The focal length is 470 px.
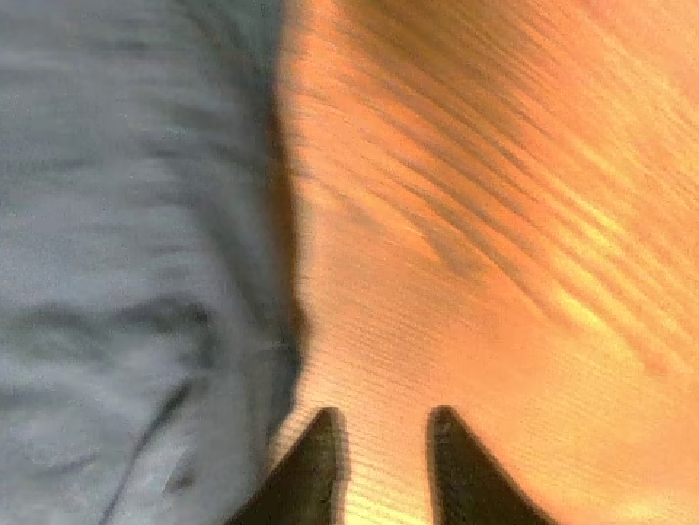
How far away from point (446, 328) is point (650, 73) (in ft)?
0.563

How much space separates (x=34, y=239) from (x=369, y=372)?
0.174 m

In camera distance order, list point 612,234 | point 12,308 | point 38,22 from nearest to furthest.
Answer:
point 38,22
point 12,308
point 612,234

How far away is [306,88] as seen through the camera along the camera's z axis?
0.716 ft

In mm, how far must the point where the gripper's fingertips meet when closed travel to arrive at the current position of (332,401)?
185

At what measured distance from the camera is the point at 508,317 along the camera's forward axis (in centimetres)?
26.8

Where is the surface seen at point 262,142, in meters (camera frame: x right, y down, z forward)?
(-0.039, -0.055, 0.222)

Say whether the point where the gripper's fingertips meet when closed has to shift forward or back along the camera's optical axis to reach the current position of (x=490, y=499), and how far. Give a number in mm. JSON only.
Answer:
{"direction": "back", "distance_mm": 38}

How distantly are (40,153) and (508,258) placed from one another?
227 millimetres

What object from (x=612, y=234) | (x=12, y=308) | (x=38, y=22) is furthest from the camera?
(x=612, y=234)

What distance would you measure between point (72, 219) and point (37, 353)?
0.233ft

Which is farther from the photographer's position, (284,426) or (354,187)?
(284,426)

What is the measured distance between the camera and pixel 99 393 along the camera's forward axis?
24.3 cm

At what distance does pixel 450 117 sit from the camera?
228mm

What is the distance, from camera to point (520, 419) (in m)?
0.293

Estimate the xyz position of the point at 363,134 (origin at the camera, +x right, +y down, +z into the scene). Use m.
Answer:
(0.007, -0.061, 0.227)

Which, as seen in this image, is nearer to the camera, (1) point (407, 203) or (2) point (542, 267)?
(1) point (407, 203)

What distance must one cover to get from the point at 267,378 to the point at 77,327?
0.308ft

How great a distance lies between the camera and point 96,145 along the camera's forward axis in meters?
0.209

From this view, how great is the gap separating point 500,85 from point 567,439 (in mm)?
230

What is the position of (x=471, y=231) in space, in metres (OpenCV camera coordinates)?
(0.065, -0.017, 0.249)

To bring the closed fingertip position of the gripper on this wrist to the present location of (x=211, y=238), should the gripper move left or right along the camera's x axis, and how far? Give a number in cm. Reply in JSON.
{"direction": "left", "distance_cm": 7.1}

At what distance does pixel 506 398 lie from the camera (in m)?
0.287

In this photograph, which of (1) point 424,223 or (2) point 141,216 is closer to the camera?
(2) point 141,216

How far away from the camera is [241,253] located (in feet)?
0.770

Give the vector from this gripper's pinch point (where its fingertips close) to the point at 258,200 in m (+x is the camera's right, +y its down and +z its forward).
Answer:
(-0.049, -0.063, 0.134)

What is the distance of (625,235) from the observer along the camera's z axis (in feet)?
0.851
